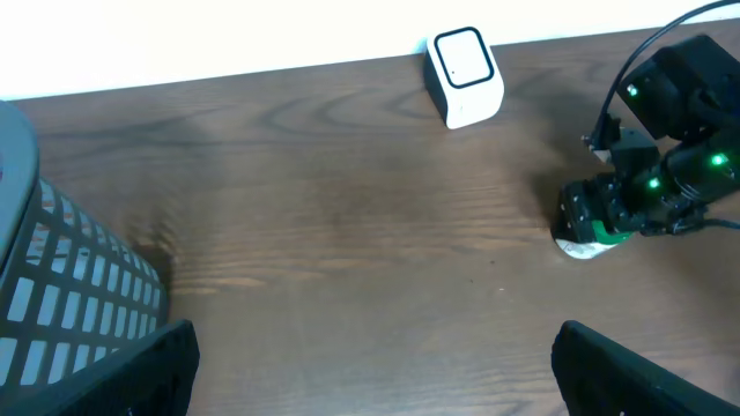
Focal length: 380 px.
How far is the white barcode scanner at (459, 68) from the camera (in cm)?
53.8
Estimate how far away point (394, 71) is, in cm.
61.7
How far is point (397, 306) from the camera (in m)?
0.465
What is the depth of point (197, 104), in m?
0.589
